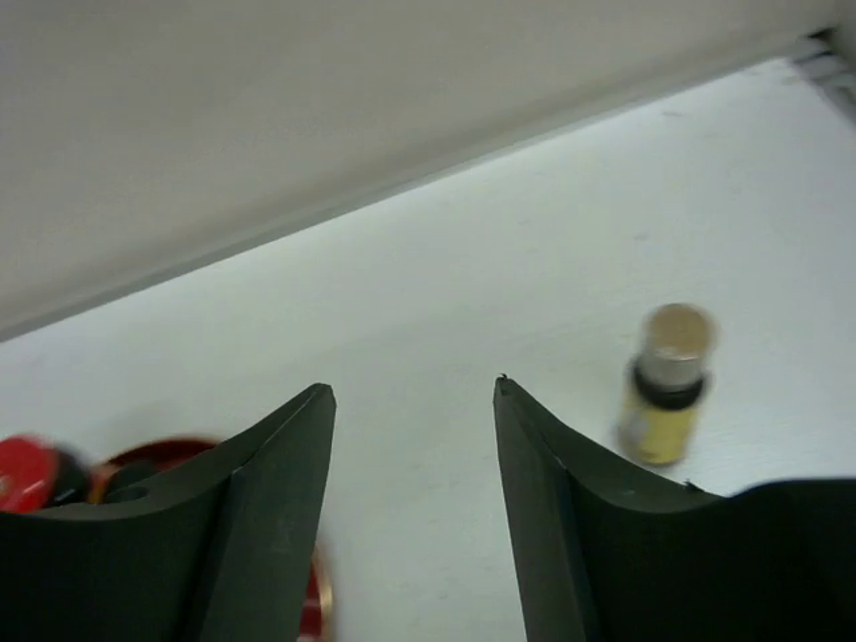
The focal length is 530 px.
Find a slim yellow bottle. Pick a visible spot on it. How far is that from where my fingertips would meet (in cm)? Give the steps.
Where the fingertips would meet: at (412, 394), depth ≈ 14.9 cm
Slim yellow bottle: at (666, 381), depth ≈ 24.0 cm
Ahead = object depth - fingertip depth = 24.0 - 14.9 = 9.1 cm
Right of the fingertips ≈ 11.3 cm
Down from the fingertips ≈ 0.6 cm
Distance = √(ahead² + right² + down²) = √(9.1² + 11.3² + 0.6²) = 14.5 cm
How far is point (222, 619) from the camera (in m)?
0.071
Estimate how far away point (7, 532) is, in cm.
3.9
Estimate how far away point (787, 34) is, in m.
0.463
